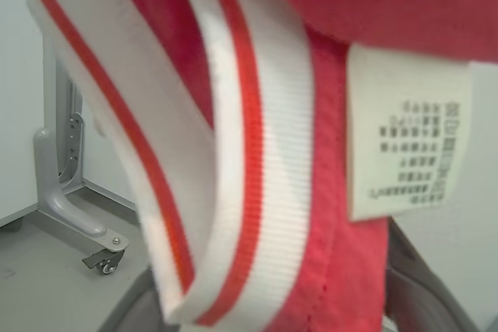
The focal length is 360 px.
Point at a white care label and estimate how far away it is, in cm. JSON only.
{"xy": [396, 92], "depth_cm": 7.5}
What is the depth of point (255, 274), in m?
0.07
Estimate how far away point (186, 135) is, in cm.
7.6
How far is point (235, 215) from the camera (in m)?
0.07
